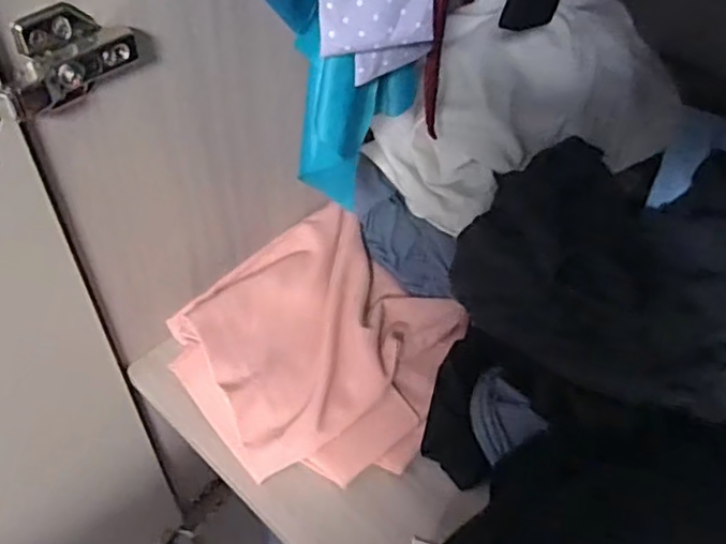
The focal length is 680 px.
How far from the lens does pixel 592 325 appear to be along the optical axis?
0.489 m

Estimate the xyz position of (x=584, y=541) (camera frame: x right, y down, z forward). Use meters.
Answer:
(0.123, 0.150, 0.386)

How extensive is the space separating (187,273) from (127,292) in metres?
0.053

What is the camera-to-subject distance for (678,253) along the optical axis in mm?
518

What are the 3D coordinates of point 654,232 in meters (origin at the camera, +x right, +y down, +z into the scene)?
(0.222, -0.030, 0.535)

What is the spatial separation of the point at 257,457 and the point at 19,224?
0.269 metres

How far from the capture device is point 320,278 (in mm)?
555

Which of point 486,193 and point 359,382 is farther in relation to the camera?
point 486,193

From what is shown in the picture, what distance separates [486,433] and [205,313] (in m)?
0.221

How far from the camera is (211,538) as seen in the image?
3.587ft

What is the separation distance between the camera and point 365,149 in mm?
579

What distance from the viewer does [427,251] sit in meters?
0.563

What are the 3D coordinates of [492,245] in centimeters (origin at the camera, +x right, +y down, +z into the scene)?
(9.4, -1.9, 50.5)

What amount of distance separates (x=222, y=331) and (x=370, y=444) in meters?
0.137

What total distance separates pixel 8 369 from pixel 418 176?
14.46 inches

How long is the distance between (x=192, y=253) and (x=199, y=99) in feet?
0.426

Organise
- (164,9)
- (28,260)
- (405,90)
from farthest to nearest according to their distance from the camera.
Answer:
(28,260) > (405,90) > (164,9)

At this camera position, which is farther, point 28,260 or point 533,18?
point 28,260

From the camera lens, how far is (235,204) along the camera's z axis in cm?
51.7

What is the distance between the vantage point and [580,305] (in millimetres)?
473

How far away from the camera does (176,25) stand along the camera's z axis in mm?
385

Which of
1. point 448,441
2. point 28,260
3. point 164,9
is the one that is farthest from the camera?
point 28,260

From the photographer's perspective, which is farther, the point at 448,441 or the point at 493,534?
the point at 448,441
